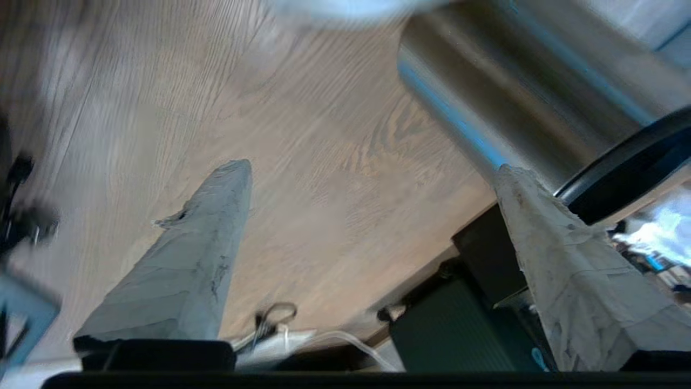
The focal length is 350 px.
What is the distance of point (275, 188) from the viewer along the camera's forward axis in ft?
2.088

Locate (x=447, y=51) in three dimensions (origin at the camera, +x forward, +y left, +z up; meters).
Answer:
(0.449, -0.129, 0.187)

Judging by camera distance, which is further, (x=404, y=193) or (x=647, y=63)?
(x=404, y=193)

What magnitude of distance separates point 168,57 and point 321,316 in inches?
37.29

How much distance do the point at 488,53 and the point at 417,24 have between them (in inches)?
4.59

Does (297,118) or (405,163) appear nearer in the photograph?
(297,118)

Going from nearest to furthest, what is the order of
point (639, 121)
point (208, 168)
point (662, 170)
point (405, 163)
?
point (639, 121) → point (662, 170) → point (208, 168) → point (405, 163)

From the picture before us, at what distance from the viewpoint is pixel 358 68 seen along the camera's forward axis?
1.658 feet

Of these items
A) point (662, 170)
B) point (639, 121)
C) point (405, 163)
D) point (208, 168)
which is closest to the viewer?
point (639, 121)

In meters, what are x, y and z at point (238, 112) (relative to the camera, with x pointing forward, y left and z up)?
(0.480, 0.150, 0.116)

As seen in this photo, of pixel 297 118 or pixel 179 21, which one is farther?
pixel 297 118

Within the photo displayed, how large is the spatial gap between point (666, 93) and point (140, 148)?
0.590 m

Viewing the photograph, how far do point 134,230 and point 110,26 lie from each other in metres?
0.333

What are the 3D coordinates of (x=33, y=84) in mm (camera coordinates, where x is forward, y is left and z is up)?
(355, 323, 115)

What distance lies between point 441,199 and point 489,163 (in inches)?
20.47

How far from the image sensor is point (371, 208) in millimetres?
822

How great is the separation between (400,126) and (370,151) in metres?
0.072

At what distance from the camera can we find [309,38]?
0.439m

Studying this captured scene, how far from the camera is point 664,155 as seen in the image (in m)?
0.387

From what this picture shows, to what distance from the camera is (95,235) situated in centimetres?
53.3

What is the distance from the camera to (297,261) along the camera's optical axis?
87.7 centimetres

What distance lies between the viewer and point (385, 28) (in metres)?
0.476

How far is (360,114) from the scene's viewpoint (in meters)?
0.581
